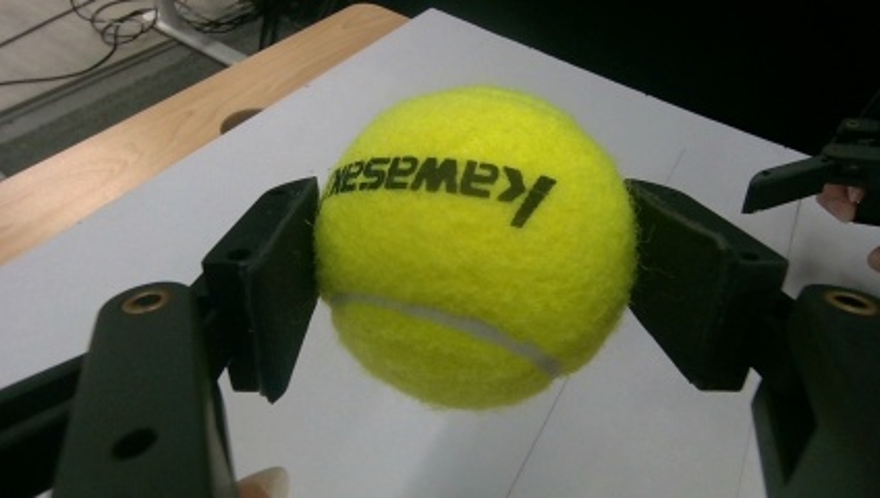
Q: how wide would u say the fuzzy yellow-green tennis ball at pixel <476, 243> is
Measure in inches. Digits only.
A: 2.5
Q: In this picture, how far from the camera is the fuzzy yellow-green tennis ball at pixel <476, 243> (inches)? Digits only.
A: 3.1
